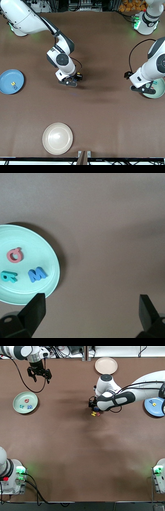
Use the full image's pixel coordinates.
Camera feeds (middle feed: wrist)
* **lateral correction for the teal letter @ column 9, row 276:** left
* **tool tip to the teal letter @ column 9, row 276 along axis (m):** 0.206
